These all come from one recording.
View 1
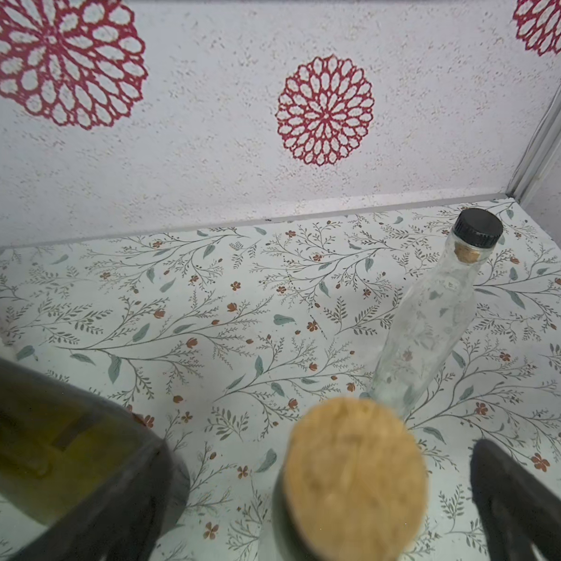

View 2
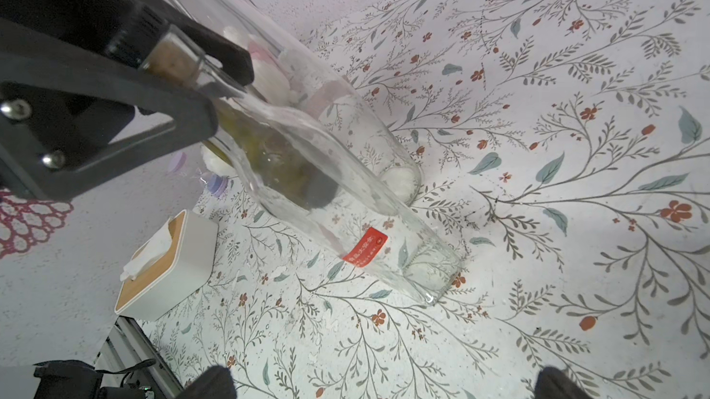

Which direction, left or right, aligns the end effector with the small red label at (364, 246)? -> left
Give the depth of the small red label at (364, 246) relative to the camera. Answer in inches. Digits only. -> 9
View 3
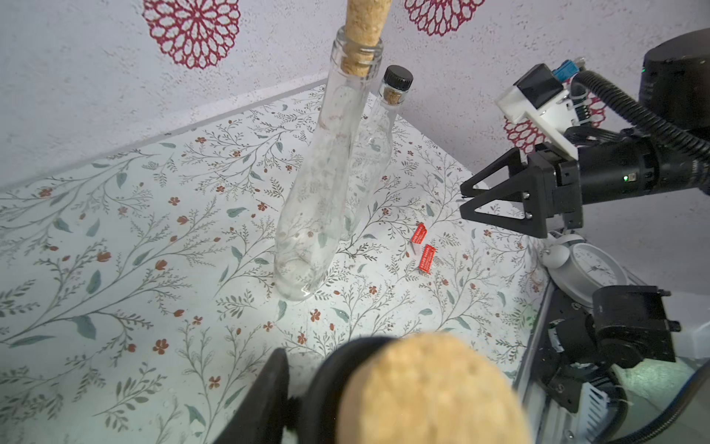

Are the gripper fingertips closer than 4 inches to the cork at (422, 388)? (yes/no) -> yes
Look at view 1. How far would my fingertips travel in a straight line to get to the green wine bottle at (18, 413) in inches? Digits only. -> 7
